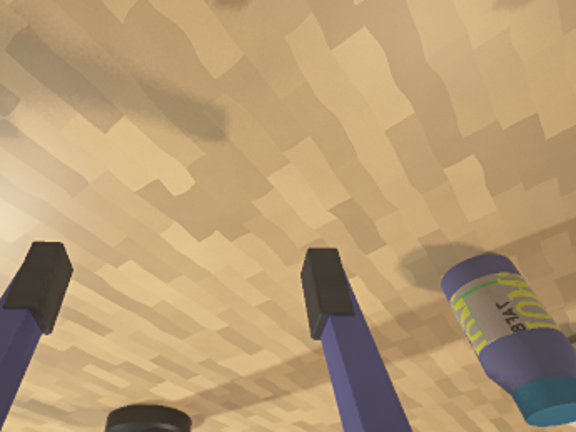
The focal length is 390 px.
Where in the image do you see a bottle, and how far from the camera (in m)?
(516,341), 0.221 m

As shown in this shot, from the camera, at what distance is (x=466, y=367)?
0.365 m

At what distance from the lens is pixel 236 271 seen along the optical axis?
243 millimetres

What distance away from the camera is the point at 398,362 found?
347mm

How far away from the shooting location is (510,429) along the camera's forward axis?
483 mm

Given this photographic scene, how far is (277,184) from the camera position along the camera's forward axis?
0.203 m

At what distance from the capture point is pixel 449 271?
0.267 m

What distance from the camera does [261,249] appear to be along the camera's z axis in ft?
0.764

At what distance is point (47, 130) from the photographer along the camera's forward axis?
6.44 inches
